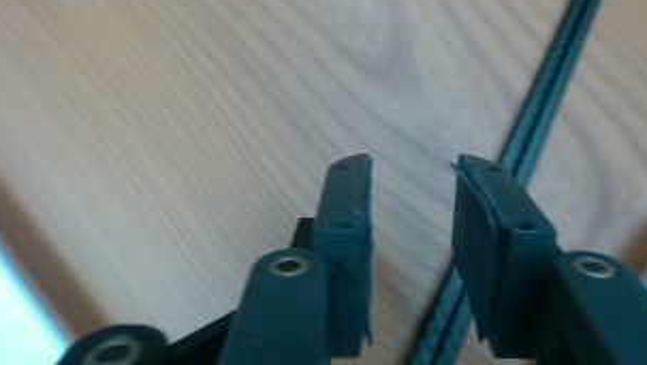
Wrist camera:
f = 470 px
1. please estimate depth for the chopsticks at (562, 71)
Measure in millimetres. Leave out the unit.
153
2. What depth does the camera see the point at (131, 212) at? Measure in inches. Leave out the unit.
5.5
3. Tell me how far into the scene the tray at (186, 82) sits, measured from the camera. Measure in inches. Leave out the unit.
5.9
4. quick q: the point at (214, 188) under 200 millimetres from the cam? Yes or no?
Yes
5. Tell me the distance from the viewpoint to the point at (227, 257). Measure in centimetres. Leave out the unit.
13.7
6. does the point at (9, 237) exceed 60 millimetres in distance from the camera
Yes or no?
Yes
